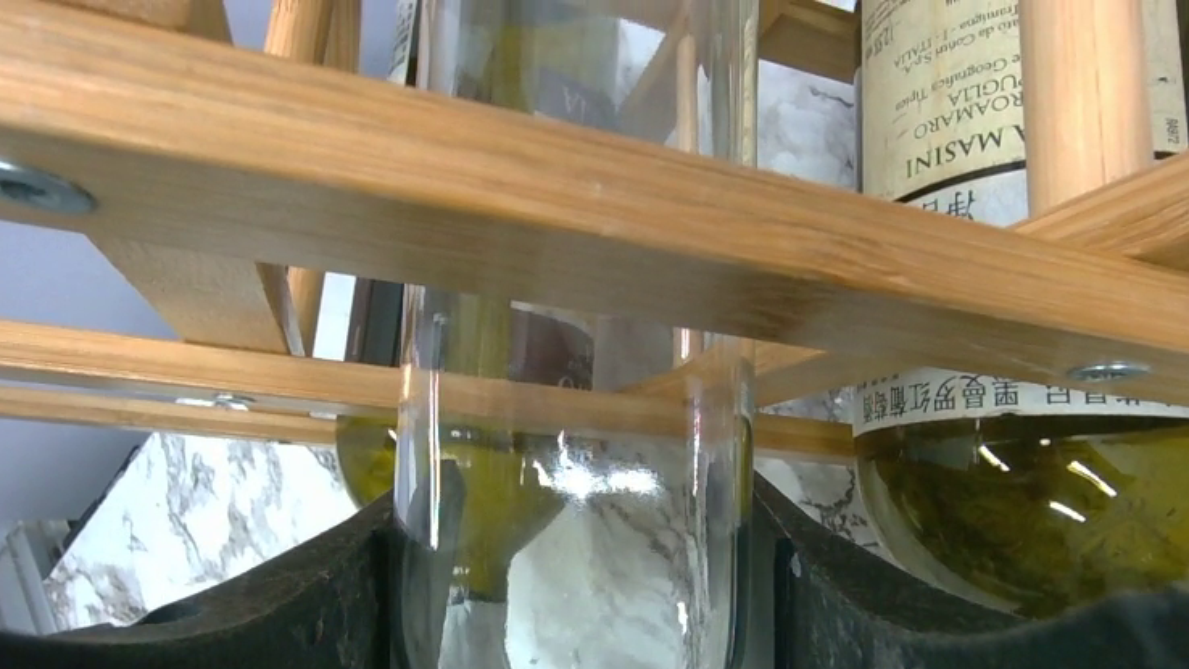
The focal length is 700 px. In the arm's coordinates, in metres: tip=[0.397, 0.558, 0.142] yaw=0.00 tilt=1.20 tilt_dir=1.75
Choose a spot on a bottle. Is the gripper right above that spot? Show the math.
Bottle: pixel (1056, 495)
Spot straight below the gripper: (591, 480)
Error right in the image ≈ 0.086 m
Error up in the image ≈ -0.008 m
Image right, in the arm's axes = (cos(yaw), sin(yaw)) = (cos(0.00), sin(0.00)) = (1.000, 0.000)
Image up, in the arm's axes = (-sin(yaw), cos(yaw)) = (0.000, 1.000)
Move = error right * image right + error up * image up = 0.086 * (1.000, 0.000) + (-0.008) * (0.000, 1.000) = (0.086, -0.008) m
New position = tip + move = (0.397, 0.558) + (0.086, -0.008) = (0.483, 0.550) m
Length of the move = sqrt(0.086^2 + (-0.008)^2) = 0.086 m
Lined up (within 0.02 m)? 0.086 >= 0.02, so no
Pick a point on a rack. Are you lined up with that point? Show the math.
Rack: pixel (258, 162)
Spot straight below the gripper: (591, 480)
Error right in the image ≈ 0.029 m (as if seen from straight overhead; perspective puts the point's pixel left of the landing spot)
Error up in the image ≈ 0.003 m
Image right, in the arm's axes = (cos(yaw), sin(yaw)) = (cos(0.00), sin(0.00)) = (1.000, 0.000)
Image up, in the arm's axes = (-sin(yaw), cos(yaw)) = (0.000, 1.000)
Move = error right * image right + error up * image up = 0.029 * (1.000, 0.000) + 0.003 * (0.000, 1.000) = (0.029, 0.003) m
New position = tip + move = (0.397, 0.558) + (0.029, 0.003) = (0.426, 0.561) m
Length of the move = sqrt(0.029^2 + 0.003^2) = 0.029 m
Lined up (within 0.02 m)? 0.029 >= 0.02, so no
